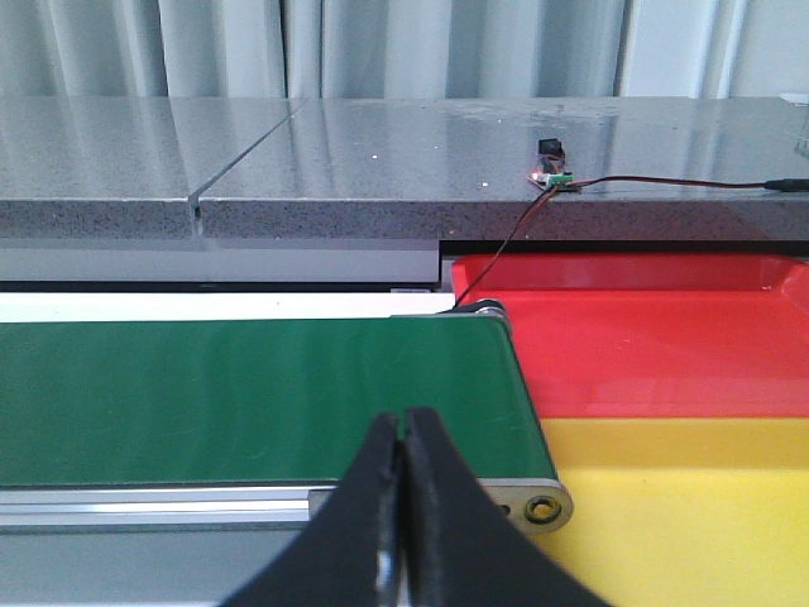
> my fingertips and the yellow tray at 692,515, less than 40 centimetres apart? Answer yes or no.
Yes.
